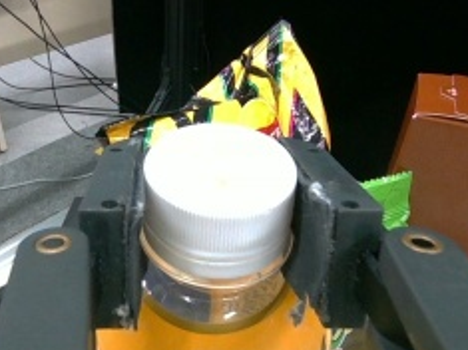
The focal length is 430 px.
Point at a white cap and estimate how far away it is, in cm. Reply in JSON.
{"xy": [218, 166], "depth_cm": 8.6}
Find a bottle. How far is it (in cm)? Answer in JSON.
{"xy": [226, 325], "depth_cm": 8.4}
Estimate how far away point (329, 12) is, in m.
1.040
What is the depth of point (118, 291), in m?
0.078
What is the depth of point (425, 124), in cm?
20.3
